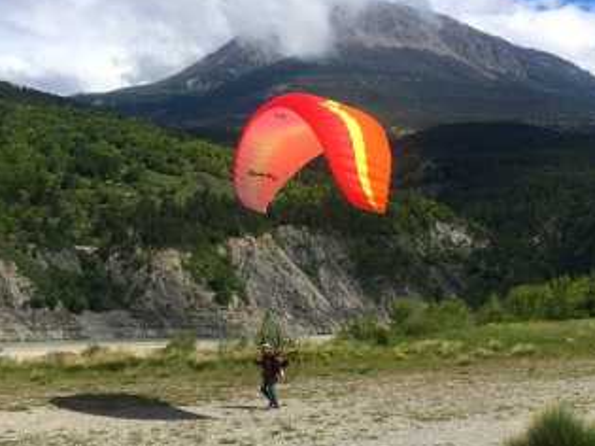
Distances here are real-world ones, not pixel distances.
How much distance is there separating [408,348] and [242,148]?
13838 millimetres

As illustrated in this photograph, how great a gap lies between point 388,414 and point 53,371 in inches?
557

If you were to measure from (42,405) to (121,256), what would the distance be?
5213cm

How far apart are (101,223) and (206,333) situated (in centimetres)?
1451

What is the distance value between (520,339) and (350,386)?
9.34 m

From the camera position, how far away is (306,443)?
15.3 m

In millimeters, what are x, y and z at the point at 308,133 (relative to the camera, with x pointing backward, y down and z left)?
(-19637, -1965, -245)

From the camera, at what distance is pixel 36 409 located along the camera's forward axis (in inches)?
813

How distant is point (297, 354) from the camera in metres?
28.5

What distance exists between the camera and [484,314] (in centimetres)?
4571

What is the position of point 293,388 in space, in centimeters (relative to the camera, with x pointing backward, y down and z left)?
(-2322, 434, 10)

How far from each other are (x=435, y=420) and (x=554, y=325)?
668 inches

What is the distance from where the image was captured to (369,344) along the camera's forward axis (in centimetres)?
3450

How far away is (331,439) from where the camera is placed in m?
15.6

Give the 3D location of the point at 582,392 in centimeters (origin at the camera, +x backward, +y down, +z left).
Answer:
(-2010, 382, -642)

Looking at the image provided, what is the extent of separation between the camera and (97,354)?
31.3 m

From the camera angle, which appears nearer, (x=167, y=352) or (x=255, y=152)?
(x=255, y=152)

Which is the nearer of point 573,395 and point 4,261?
point 573,395

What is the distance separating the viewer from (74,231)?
75.1 metres

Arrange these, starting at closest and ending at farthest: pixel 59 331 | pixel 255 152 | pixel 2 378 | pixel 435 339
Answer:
pixel 255 152
pixel 2 378
pixel 435 339
pixel 59 331

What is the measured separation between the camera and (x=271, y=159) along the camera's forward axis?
18992mm

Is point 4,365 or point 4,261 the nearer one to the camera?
point 4,365

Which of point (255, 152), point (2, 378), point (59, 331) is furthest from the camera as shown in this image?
point (59, 331)
